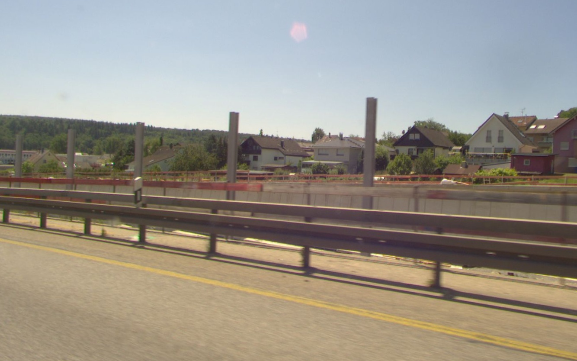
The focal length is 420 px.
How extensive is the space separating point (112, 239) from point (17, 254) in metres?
1.72

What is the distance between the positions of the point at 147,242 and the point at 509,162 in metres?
62.5

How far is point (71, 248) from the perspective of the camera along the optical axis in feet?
26.7

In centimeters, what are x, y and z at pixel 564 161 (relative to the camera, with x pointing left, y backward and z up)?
(-4479, -6502, 293)

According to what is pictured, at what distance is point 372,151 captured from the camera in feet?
36.2

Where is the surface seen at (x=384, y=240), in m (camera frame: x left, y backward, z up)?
(-7.63, -33.03, -4.48)

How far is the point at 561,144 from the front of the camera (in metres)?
65.4

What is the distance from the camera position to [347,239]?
34974 mm

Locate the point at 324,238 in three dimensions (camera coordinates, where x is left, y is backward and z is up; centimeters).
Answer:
(-316, -3635, -472)

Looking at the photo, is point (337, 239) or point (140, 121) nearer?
point (140, 121)

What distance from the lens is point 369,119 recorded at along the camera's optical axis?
11.0 metres

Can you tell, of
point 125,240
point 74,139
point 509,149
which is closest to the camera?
point 125,240

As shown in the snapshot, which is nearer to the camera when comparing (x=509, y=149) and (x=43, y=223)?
(x=43, y=223)

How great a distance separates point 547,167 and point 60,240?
64857mm

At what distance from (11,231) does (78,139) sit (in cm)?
1101

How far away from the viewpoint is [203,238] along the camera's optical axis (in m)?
9.10

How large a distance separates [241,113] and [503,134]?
2801 inches

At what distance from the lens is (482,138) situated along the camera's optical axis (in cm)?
7536

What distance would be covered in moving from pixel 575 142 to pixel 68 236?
243 feet

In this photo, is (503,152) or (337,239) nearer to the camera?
(337,239)

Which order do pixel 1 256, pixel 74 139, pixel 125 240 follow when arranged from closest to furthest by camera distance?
pixel 1 256, pixel 125 240, pixel 74 139

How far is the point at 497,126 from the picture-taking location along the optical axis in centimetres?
7343

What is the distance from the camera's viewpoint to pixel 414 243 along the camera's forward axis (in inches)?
1244
